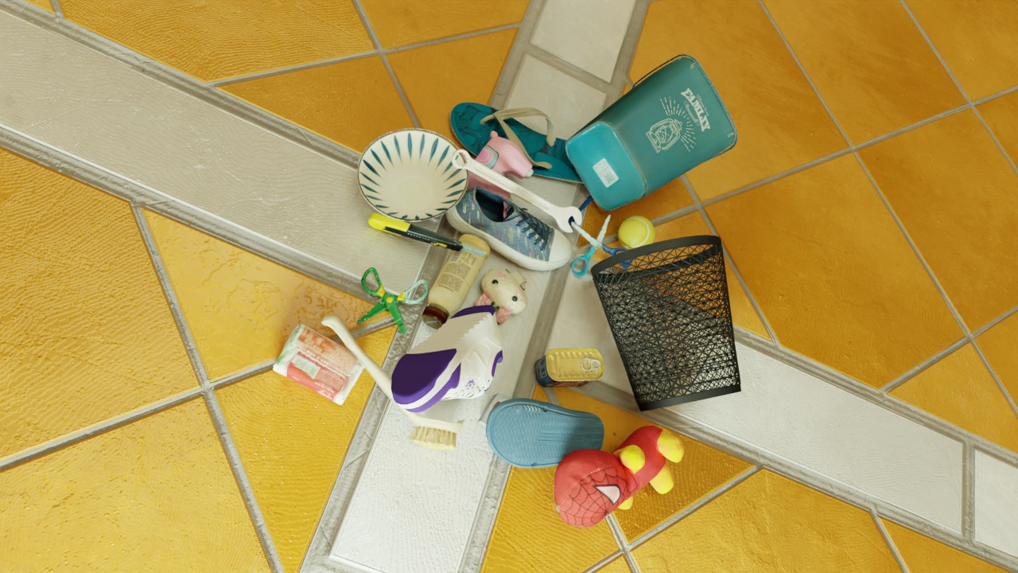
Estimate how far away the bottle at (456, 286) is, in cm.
116.6
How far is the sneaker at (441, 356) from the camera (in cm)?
106.9
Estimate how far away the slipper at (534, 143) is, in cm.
131.2
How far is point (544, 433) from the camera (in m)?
1.091
